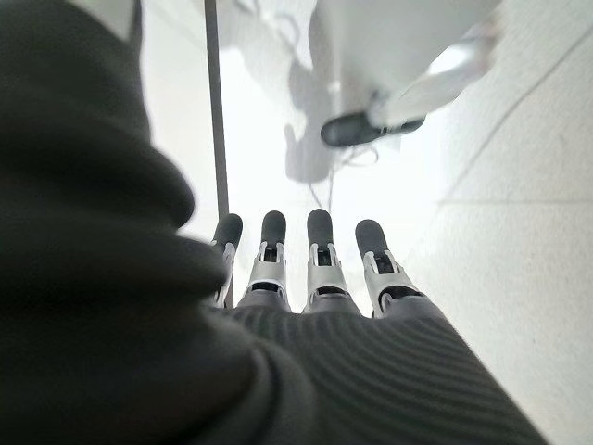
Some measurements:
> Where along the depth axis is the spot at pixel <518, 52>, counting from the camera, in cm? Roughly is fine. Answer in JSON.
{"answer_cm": 40}
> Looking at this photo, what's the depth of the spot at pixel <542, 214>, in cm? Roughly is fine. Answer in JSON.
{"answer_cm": 42}
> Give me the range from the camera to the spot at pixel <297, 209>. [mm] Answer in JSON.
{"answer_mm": 554}
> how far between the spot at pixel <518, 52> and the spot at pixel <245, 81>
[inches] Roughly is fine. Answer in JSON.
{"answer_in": 17}
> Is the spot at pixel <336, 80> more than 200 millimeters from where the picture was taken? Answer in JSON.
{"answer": true}
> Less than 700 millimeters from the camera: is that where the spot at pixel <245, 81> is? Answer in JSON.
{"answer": true}
